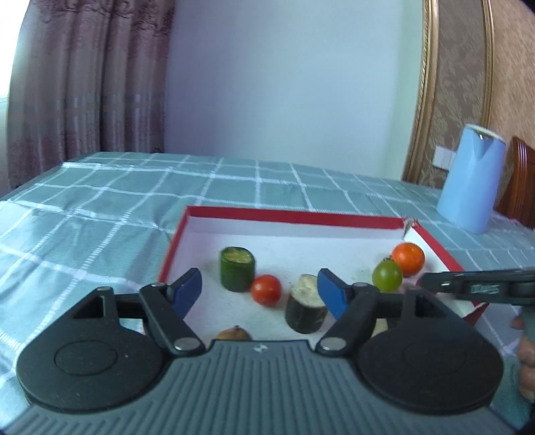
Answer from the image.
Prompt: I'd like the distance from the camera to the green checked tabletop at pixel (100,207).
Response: 31.7 cm

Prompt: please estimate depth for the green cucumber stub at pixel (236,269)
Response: 20.6 cm

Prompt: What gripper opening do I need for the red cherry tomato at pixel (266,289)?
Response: 2.6 cm

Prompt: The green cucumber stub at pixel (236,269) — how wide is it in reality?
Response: 3.1 cm

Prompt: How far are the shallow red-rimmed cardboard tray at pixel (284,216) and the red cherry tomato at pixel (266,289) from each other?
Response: 12.6 cm

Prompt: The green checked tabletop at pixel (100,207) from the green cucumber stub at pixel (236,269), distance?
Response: 25.1 cm

